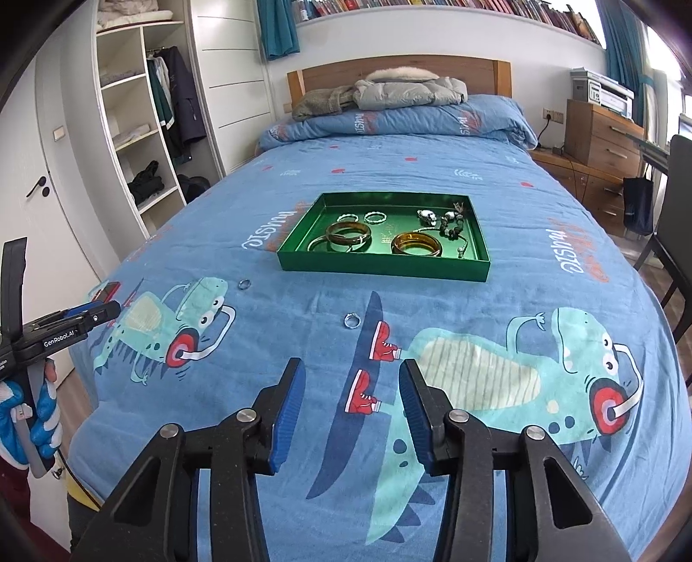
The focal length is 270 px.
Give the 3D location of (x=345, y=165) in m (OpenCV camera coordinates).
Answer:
(-0.022, -0.419, 0.794)

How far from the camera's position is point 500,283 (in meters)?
0.321

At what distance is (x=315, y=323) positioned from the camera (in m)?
0.317

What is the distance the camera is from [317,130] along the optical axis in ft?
4.199

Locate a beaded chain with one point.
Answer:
(452,225)

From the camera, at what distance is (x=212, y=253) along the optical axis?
487mm

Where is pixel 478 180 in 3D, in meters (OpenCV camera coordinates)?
(0.347, -0.316, 0.625)

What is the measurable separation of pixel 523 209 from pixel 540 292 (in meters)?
0.280

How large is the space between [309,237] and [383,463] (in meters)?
0.374

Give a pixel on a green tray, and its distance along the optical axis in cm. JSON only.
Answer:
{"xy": [381, 268], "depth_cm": 35.6}

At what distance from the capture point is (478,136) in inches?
42.55

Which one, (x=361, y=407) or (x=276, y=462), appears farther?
(x=361, y=407)

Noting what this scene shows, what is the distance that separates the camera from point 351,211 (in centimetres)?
51.7

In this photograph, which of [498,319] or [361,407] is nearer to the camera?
[361,407]

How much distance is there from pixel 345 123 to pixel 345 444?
145.5 cm

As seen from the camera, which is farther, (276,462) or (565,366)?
(565,366)

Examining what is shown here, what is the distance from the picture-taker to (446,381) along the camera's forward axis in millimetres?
242

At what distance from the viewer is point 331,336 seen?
300 millimetres

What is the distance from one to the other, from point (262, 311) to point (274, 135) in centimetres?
141.4
